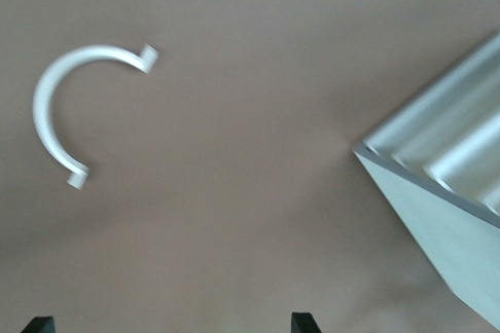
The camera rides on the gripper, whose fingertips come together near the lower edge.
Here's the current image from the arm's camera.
Your fingertips get to the white curved clip @ column 79, row 57 if you move the hand 5.2 in left, 6.7 in up and 12.5 in forward.
